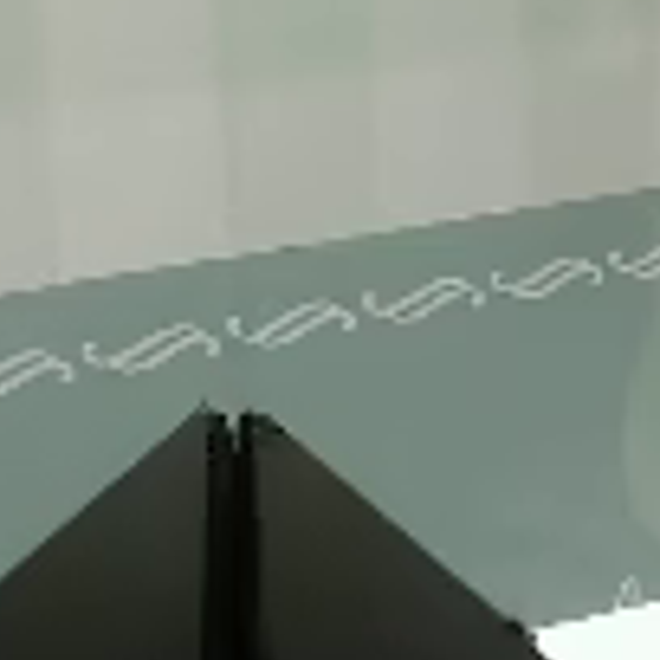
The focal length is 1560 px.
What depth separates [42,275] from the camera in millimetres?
339

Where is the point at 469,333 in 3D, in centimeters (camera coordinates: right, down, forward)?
(3.5, 0.1, 39.0)

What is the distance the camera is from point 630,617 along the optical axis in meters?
0.434

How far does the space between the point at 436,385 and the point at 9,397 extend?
108 mm

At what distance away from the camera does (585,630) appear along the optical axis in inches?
16.88

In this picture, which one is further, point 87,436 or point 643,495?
point 643,495

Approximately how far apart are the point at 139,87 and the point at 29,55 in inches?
1.01

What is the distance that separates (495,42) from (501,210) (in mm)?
42

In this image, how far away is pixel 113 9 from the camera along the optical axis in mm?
331

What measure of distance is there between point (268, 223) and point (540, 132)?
75 millimetres

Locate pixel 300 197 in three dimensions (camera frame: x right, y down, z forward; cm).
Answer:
(-0.7, -3.1, 36.1)

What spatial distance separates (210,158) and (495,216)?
0.253 feet

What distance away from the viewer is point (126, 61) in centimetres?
33.5

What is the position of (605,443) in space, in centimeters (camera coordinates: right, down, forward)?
(7.2, 3.0, 41.6)

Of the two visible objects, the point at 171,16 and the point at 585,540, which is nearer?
the point at 171,16

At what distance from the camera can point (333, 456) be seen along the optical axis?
15.05 inches

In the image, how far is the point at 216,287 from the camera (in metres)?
0.358

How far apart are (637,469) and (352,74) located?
139 millimetres

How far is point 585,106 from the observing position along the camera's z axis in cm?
38.8

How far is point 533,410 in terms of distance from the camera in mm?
404
